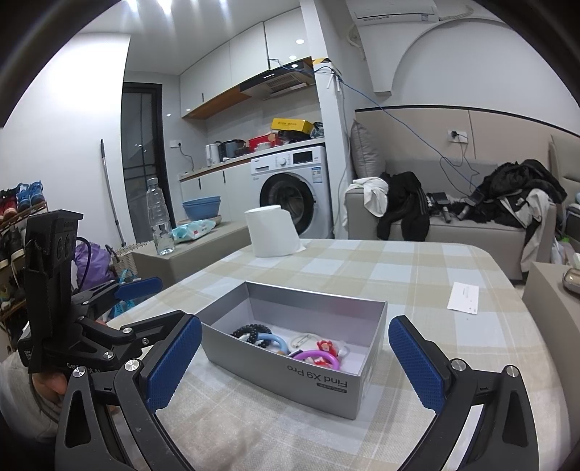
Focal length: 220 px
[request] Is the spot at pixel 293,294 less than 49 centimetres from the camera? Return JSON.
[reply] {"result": true}
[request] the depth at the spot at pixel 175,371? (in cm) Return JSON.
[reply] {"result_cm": 7.1}
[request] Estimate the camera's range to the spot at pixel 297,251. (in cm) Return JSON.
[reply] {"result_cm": 57.5}
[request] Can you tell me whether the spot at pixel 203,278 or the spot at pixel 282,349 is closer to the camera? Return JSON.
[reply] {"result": "spot at pixel 282,349"}
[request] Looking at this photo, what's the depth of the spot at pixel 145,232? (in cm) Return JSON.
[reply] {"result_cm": 198.5}
